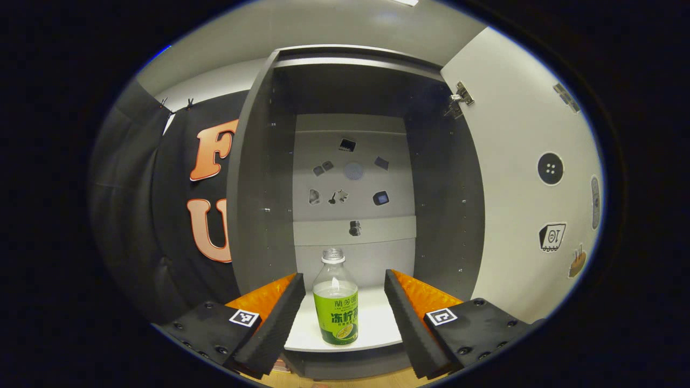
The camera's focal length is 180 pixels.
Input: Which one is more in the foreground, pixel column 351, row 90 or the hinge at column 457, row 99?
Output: The hinge at column 457, row 99
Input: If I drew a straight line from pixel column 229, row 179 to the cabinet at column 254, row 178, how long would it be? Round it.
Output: 5 cm
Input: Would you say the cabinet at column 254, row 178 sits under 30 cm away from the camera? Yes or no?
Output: Yes
